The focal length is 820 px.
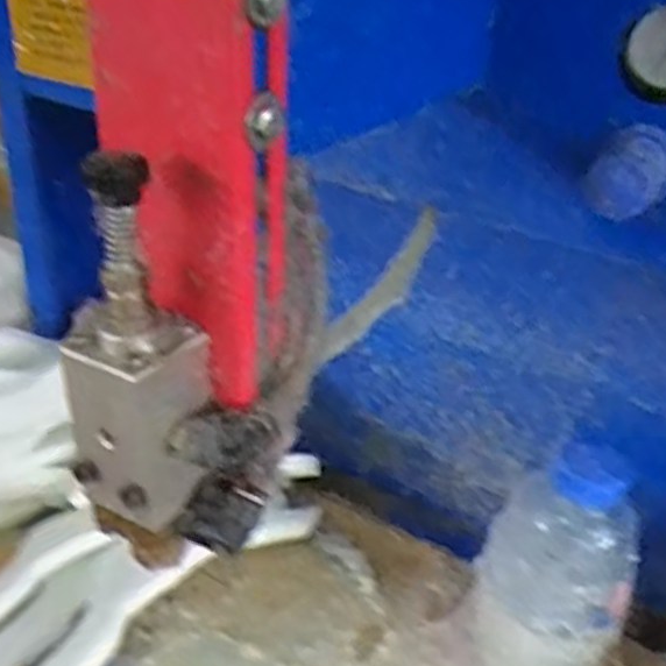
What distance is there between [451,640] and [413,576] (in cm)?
6.5

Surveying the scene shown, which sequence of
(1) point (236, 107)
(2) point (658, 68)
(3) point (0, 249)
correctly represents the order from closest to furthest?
(1) point (236, 107) → (2) point (658, 68) → (3) point (0, 249)

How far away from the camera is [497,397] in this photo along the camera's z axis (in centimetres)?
59.0

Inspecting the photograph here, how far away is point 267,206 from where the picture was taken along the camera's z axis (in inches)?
10.29

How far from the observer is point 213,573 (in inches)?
23.38

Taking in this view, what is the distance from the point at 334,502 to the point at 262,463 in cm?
38.6

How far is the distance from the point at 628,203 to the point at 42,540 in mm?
458

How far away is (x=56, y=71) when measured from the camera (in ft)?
1.930

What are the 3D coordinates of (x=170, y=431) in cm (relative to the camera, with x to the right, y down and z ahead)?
(-5.4, 3.3, 27.4)

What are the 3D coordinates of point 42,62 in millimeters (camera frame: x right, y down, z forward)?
(-202, -188, 573)

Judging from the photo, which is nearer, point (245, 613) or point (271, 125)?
point (271, 125)

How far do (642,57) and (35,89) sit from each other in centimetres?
39.7

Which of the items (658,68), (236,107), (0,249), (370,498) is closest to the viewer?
(236,107)

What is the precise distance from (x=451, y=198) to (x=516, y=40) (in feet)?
0.277

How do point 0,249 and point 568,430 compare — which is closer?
point 568,430

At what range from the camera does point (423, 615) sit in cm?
57.0

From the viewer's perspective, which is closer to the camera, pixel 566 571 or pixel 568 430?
pixel 566 571

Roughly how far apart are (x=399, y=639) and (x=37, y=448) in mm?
288

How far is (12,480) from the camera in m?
0.591

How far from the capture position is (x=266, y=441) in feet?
0.910

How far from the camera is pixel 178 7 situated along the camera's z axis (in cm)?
21.7

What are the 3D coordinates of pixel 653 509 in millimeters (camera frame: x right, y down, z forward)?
(221, 121, 561)

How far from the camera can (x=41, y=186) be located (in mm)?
653
